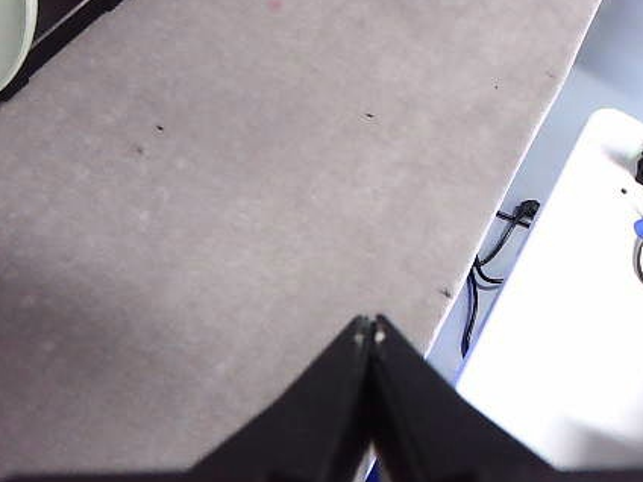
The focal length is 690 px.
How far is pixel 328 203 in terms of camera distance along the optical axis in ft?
1.71

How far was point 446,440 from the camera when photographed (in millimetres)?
85

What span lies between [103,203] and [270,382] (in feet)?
0.56

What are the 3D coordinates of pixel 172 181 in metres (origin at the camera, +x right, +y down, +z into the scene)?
(-0.108, -0.044, 0.509)

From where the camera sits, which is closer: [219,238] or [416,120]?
[219,238]

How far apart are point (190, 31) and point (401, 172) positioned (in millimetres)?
210

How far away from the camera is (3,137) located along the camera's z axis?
19.91 inches

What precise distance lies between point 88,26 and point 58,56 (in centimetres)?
3.7

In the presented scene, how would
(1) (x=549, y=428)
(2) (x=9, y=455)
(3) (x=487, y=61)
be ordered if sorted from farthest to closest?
1. (3) (x=487, y=61)
2. (1) (x=549, y=428)
3. (2) (x=9, y=455)

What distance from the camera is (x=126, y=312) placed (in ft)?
1.52

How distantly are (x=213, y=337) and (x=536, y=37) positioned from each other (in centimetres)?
40.6

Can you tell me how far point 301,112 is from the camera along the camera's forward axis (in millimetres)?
551

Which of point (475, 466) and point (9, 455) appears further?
point (9, 455)

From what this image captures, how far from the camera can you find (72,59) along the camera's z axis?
0.54 m

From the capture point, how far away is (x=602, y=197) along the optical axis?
1.844 feet

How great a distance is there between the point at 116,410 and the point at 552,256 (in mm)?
333

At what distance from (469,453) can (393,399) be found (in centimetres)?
1.7

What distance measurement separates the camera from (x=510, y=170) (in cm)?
56.1

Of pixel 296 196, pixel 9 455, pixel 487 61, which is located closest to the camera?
pixel 9 455

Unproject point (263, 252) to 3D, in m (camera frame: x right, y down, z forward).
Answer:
(-0.041, 0.008, 0.497)

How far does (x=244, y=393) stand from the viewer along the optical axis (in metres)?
0.45

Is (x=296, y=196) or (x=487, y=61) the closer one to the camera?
(x=296, y=196)

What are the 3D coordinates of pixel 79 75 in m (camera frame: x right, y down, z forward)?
(-0.184, -0.128, 0.536)
